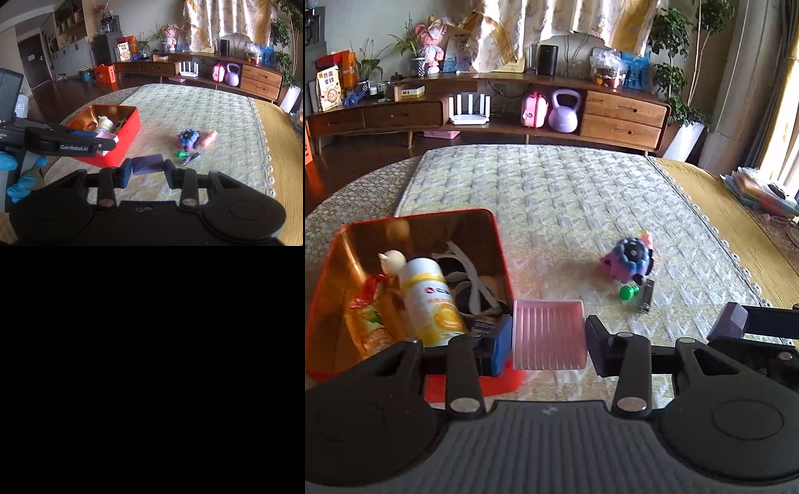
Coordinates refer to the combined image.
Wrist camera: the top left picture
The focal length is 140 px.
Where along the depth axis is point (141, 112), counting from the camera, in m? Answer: 0.492
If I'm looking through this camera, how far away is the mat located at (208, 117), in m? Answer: 0.425
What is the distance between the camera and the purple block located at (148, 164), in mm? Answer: 140
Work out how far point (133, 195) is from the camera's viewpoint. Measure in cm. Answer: 25.2
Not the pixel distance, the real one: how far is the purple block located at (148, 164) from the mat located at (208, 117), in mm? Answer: 352
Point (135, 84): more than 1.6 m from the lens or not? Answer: yes
